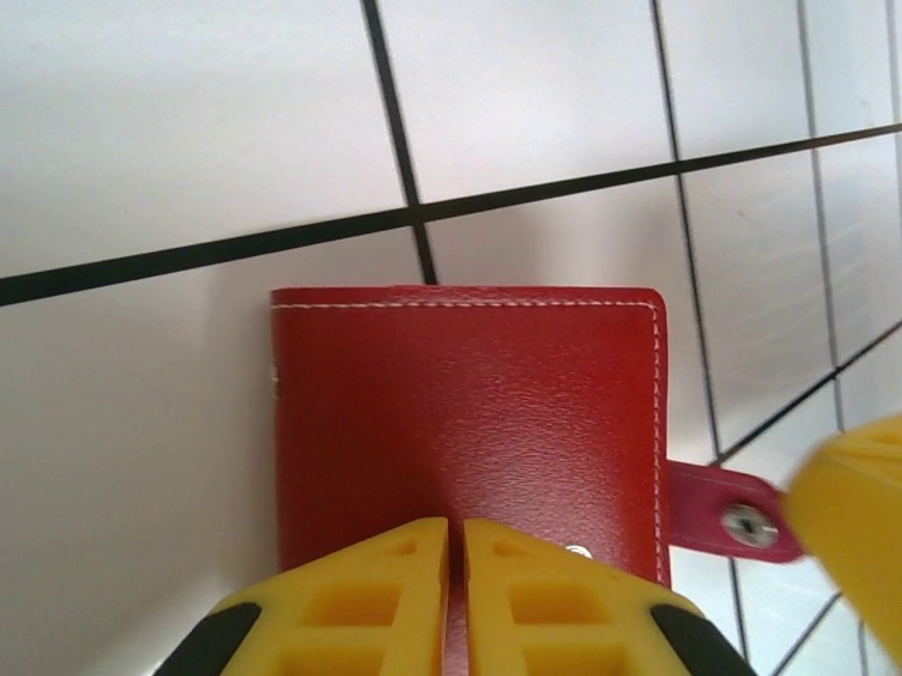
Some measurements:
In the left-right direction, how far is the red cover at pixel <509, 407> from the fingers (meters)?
0.009 meters right
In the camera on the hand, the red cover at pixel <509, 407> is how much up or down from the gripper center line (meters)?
0.017 meters up
